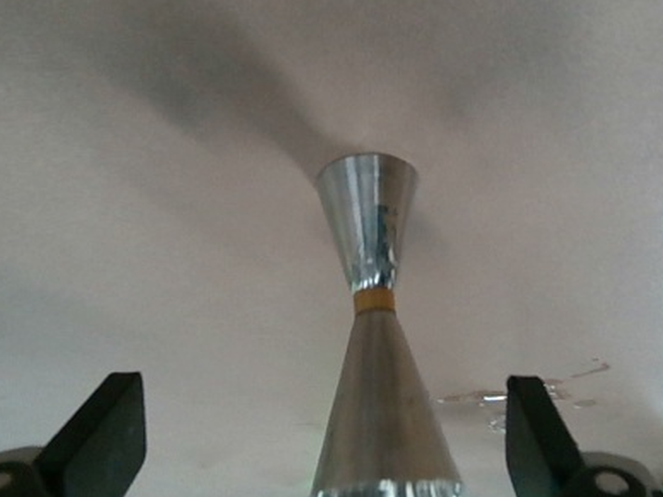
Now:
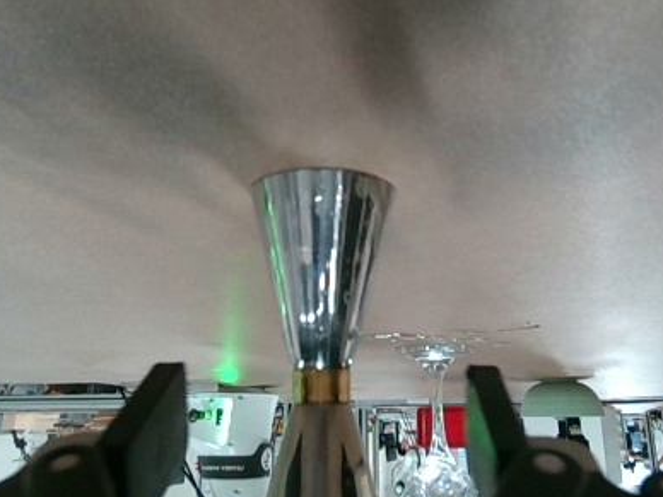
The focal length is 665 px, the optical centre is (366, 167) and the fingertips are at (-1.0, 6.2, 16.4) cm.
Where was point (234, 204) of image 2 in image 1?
[305, 206]
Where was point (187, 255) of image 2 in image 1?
[277, 279]
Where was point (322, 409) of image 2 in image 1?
[366, 319]
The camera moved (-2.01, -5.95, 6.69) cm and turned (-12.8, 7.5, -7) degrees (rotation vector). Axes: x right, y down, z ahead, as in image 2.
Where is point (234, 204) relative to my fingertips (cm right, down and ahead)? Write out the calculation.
In image 1: (305, 206)
Lens distortion: small
With the camera's turn undone = (305, 206) rotated by (12.8, -7.5, 7) degrees = (219, 42)
Parallax in y = 42 - 204 = -162 px
Pixels from centre = 42 - 167 = -125 px
Depth = (focal length * move down - pixels from centre * move ahead) / parallax = (665 * (-5.95) - (-125) * 6.69) / (-162) = (-3956.75 - (-836.25)) / (-162) = -3120.5 / (-162) = 19.3 cm
Right of the camera = (x - centre x) * depth / focal length = (234 - 366) * 19.3 / 665 = -3.8 cm
Down from the camera = (y - centre y) * depth / focal length = (204 - 167) * 19.3 / 665 = 1.1 cm
Offset = (right, down, depth) - fingertips = (-3.8, 1.1, 19.3) - (-1.0, 6.2, 16.4) = (-2.8, -5.1, 2.9) cm
Between the fingers? no
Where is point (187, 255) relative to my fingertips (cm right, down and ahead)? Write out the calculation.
In image 1: (277, 279)
Lens distortion: small
With the camera's turn undone = (277, 279) rotated by (12.8, -7.5, 7) degrees = (183, 113)
Parallax in y = 113 - 255 = -142 px
Pixels from centre = 113 - 167 = -54 px
Depth = (focal length * move down - pixels from centre * move ahead) / parallax = (665 * (-5.95) - (-54) * 6.69) / (-142) = (-3956.75 - (-361.26)) / (-142) = -3595.49 / (-142) = 25.3 cm
Right of the camera = (x - centre x) * depth / focal length = (187 - 366) * 25.3 / 665 = -6.8 cm
Down from the camera = (y - centre y) * depth / focal length = (255 - 167) * 25.3 / 665 = 3.3 cm
Offset = (right, down, depth) - fingertips = (-6.8, 3.3, 25.3) - (-1.0, 6.2, 16.4) = (-5.8, -2.9, 8.9) cm
Between the fingers? no
